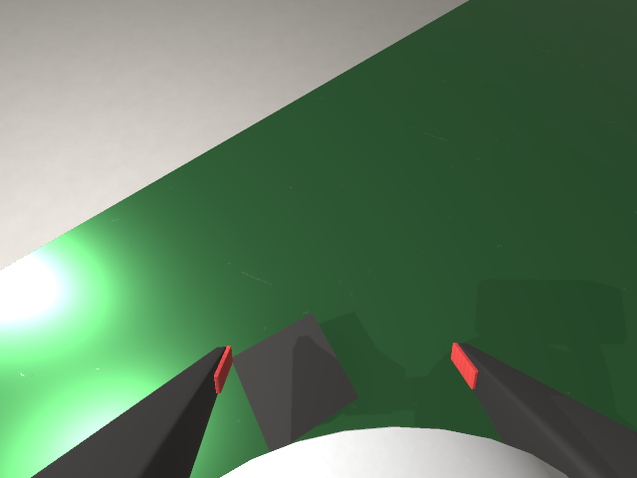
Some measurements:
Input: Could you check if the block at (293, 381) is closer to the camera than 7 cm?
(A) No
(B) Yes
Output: A
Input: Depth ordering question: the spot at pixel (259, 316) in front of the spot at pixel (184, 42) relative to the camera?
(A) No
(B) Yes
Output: B
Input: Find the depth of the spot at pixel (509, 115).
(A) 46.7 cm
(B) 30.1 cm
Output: B
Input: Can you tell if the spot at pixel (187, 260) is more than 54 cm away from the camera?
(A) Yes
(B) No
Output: B
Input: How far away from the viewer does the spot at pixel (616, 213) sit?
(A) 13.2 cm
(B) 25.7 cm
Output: B
